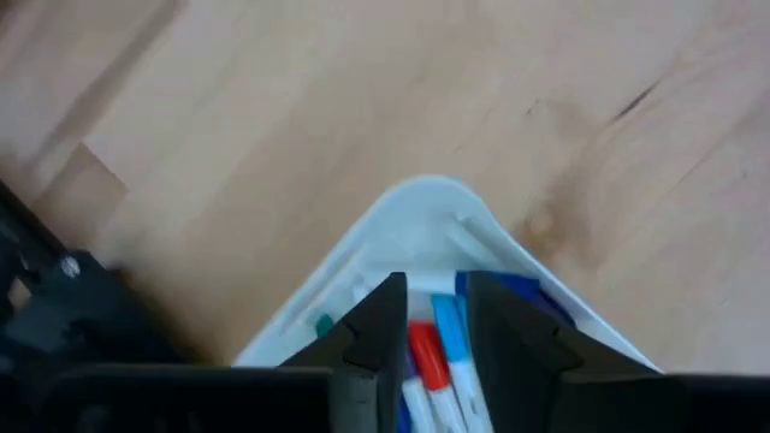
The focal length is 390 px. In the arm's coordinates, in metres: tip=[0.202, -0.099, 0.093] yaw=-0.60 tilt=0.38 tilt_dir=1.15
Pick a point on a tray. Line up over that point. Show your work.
Tray: pixel (421, 205)
Where the gripper would land: (421, 260)
Offset right in the image ≈ 0.000 m
Offset up in the image ≈ 0.032 m
Image right, in the arm's axes = (cos(yaw), sin(yaw)) = (cos(-0.60), sin(-0.60)) = (0.825, -0.565)
Image up, in the arm's axes = (-sin(yaw), cos(yaw)) = (0.565, 0.825)
Move = offset right · image right + offset up · image up = 0.000 · (0.825, -0.565) + 0.032 · (0.565, 0.825) = (0.018, 0.026) m
New position = tip + move = (0.202, -0.099) + (0.018, 0.026) = (0.220, -0.073) m
Distance to move = √(0.018² + 0.026²) = 0.032 m
Lined up to begin with (within 0.02 m)? 0.032 ≥ 0.02, so no
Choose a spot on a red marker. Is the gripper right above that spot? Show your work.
Red marker: pixel (424, 357)
Where the gripper would land: (421, 260)
Offset right in the image ≈ 0.001 m
Offset up in the image ≈ -0.051 m
Image right, in the arm's axes = (cos(yaw), sin(yaw)) = (cos(-0.60), sin(-0.60)) = (0.825, -0.565)
Image up, in the arm's axes = (-sin(yaw), cos(yaw)) = (0.565, 0.825)
Move = offset right · image right + offset up · image up = 0.001 · (0.825, -0.565) + (-0.051) · (0.565, 0.825) = (-0.028, -0.043) m
New position = tip + move = (0.202, -0.099) + (-0.028, -0.043) = (0.174, -0.142) m
Distance to move = √((-0.028)² + (-0.043)²) = 0.051 m
Lined up (within 0.02 m)? 0.051 ≥ 0.02, so no
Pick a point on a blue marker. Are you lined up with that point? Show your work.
Blue marker: pixel (450, 349)
Where the gripper would land: (421, 260)
Offset right in the image ≈ 0.015 m
Offset up in the image ≈ -0.047 m
Image right, in the arm's axes = (cos(yaw), sin(yaw)) = (cos(-0.60), sin(-0.60)) = (0.825, -0.565)
Image up, in the arm's axes = (-sin(yaw), cos(yaw)) = (0.565, 0.825)
Move = offset right · image right + offset up · image up = 0.015 · (0.825, -0.565) + (-0.047) · (0.565, 0.825) = (-0.014, -0.047) m
New position = tip + move = (0.202, -0.099) + (-0.014, -0.047) = (0.188, -0.146) m
Distance to move = √((-0.014)² + (-0.047)²) = 0.049 m
Lined up (within 0.02 m)? 0.049 ≥ 0.02, so no
